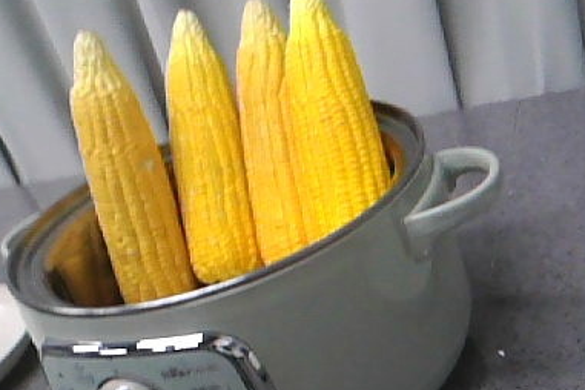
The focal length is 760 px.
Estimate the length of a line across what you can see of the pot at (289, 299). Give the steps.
Real size ≈ 21.9 cm
Endpoints: (43, 369), (460, 251)
Apparent size = √((460 - 43)² + (369 - 251)²) = 433 px
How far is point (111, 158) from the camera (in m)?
0.444
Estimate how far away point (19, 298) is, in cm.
37.1
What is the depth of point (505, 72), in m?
0.766
